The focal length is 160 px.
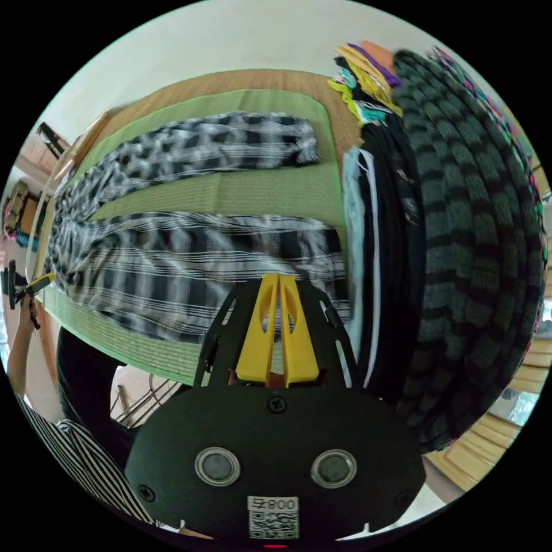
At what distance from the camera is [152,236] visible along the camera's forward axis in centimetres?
23.0

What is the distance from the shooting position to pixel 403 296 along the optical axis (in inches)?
5.30

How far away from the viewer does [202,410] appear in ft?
0.132

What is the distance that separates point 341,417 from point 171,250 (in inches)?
11.41

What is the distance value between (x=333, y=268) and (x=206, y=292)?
0.624 ft

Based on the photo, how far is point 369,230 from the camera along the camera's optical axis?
0.642 ft

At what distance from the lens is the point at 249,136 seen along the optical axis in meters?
0.244

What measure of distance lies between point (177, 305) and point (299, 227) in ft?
0.725

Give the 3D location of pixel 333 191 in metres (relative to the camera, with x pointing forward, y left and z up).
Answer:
(0.249, -0.097, 0.156)

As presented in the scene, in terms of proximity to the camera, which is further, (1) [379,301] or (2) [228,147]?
(2) [228,147]

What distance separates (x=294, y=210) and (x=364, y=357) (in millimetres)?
239

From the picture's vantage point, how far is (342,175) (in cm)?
25.0

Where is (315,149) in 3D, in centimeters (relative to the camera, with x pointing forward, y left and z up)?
(22.9, -6.6, 23.5)

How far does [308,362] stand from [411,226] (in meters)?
0.163

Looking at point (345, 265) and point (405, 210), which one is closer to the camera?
point (405, 210)

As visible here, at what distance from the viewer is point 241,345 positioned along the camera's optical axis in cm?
6.9

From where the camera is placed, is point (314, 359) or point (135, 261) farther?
point (135, 261)

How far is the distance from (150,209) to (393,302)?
0.413m

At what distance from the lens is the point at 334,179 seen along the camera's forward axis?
0.822 feet

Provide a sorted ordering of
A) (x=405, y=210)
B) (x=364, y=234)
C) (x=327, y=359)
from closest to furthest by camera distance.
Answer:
1. (x=327, y=359)
2. (x=405, y=210)
3. (x=364, y=234)

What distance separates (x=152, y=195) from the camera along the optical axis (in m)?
0.237

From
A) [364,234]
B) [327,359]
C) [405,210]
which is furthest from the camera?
[364,234]

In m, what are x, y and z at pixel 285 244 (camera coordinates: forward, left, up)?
(0.231, -0.010, 0.054)
